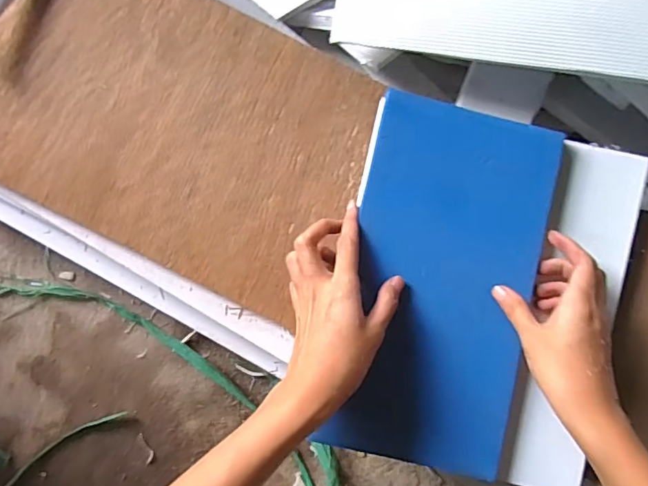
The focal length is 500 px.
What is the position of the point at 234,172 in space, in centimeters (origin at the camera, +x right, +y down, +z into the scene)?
(-7.7, -6.0, 42.6)

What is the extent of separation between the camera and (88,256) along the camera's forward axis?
0.442m

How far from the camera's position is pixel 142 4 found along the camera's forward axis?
0.426 meters

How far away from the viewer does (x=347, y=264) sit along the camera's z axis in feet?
1.235

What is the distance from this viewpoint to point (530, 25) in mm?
422

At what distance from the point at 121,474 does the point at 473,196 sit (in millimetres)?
416

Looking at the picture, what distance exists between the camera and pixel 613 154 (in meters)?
0.423

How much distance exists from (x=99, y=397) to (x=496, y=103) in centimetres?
46.3

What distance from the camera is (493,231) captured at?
40.6cm

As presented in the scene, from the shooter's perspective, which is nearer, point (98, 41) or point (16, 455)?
point (98, 41)

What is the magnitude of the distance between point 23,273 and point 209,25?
30.0 centimetres

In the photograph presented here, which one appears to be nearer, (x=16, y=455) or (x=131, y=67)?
(x=131, y=67)

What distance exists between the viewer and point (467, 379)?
0.400 metres

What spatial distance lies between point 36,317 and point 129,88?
243 millimetres

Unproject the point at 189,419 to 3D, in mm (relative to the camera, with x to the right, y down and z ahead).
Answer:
(-131, 172, 488)

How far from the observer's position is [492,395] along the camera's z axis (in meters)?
0.399

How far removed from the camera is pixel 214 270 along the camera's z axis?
16.51 inches

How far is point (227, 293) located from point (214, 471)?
14.8cm

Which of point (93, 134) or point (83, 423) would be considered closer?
point (93, 134)

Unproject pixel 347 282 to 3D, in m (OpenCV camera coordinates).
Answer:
(0.017, 0.028, 0.368)

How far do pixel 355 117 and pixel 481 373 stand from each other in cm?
23.5
